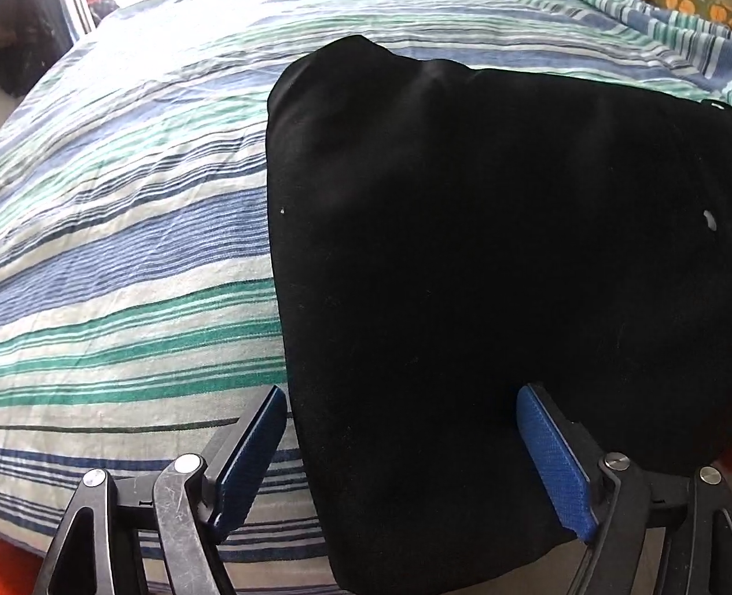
How far away from the viewer does the point at (251,170) sit, in cm? Digits only.
=> 20.7
In terms of depth, which comes first from the camera: the point at (361,315) or the striped duvet seen at (113,235)?
=> point at (361,315)
Please report the distance between the lens and the black pants seen at (490,235). (in cm) Digits only.
=> 12.7
